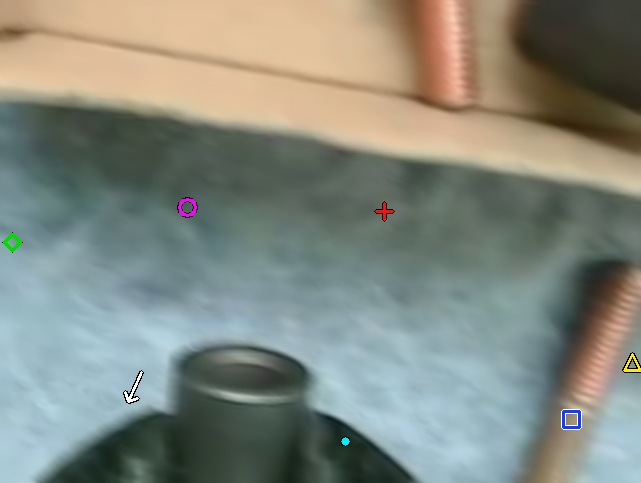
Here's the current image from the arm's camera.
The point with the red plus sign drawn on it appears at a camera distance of 17 centimetres.
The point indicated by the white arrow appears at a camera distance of 18 centimetres.
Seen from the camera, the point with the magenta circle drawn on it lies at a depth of 17 centimetres.
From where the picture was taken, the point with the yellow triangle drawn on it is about 18 centimetres away.
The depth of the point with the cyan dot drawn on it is 12 centimetres.
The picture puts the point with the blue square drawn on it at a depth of 17 centimetres.
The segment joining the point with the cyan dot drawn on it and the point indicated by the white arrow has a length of 8 centimetres.
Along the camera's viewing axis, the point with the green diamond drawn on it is 17 centimetres out.
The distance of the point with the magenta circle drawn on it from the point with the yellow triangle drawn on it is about 9 centimetres.
